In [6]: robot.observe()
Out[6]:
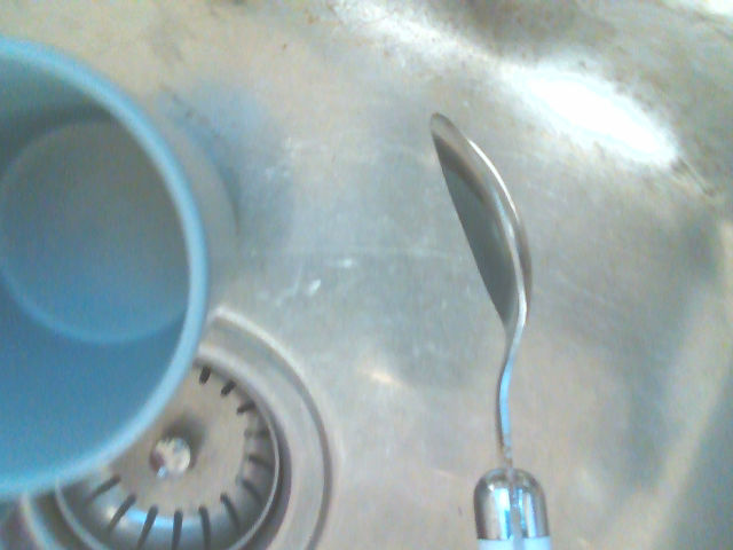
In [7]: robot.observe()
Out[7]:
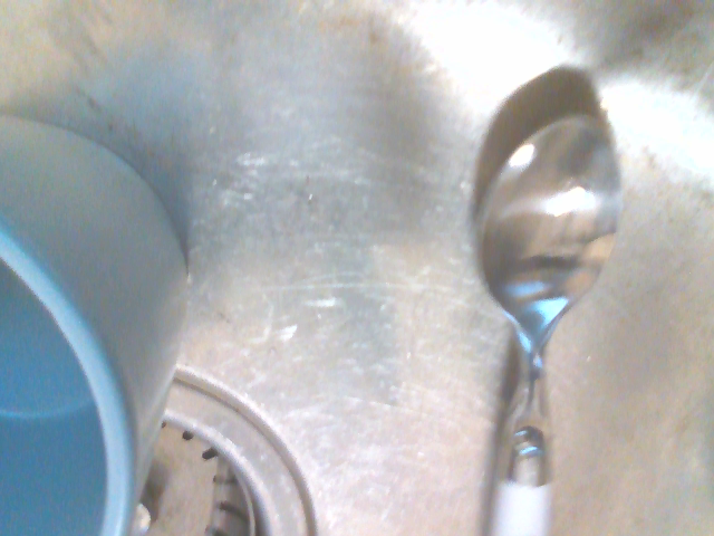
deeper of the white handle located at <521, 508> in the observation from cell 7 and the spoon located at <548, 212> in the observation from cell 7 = white handle
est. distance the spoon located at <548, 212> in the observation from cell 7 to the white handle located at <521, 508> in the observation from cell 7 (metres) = 0.088
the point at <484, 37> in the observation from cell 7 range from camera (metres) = 0.158
